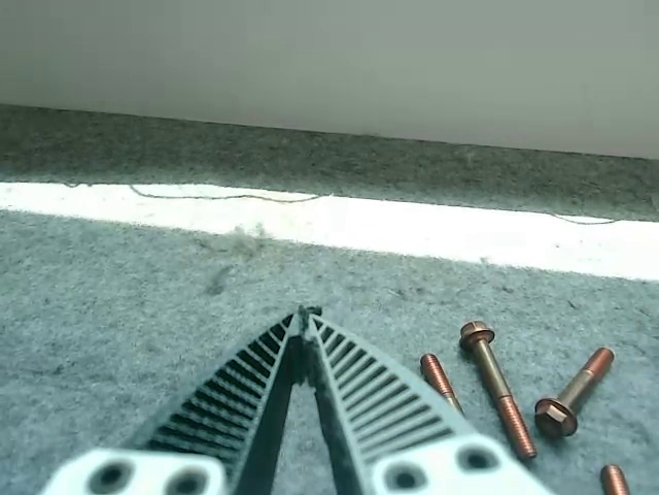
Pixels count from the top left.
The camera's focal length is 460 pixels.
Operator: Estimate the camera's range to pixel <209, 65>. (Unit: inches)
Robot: 17.1
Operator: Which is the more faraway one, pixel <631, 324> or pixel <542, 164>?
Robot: pixel <542, 164>
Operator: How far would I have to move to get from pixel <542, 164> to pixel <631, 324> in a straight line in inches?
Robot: 7.8
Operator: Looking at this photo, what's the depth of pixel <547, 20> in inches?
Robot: 15.6
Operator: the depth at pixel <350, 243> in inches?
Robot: 13.4
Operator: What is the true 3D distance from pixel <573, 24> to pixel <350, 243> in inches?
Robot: 10.8
